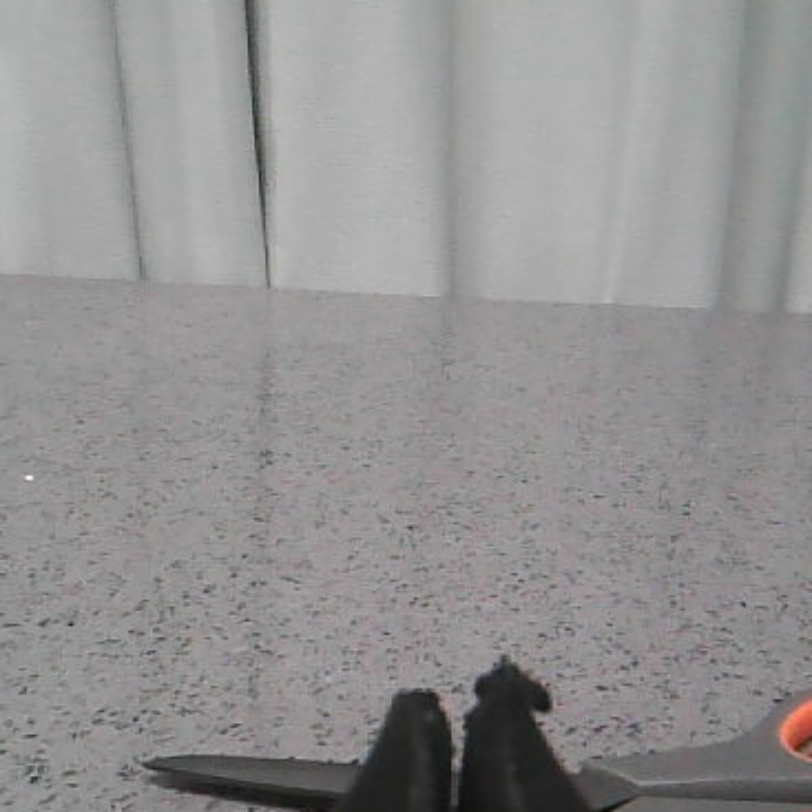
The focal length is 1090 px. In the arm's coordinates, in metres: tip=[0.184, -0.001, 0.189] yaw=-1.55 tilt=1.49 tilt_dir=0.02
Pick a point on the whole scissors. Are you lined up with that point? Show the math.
Whole scissors: at (790, 804)
Spot straight below the gripper: below the image
Error right in the image ≈ 0.077 m
Error up in the image ≈ 0.088 m
Image right, in the arm's axes = (cos(yaw), sin(yaw)) = (cos(-1.55), sin(-1.55)) = (0.021, -1.000)
Image up, in the arm's axes = (-sin(yaw), cos(yaw)) = (1.000, 0.021)
Move = error right × image right + error up × image up = 0.077 × (0.021, -1.000) + 0.088 × (1.000, 0.021) = (0.090, -0.075) m
New position = tip + move = (0.184, -0.001) + (0.090, -0.075) = (0.274, -0.076) m
Distance to move = √(0.090² + (-0.075)²) = 0.117 m
Lined up (within 0.02 m)? 0.117 ≥ 0.02, so no
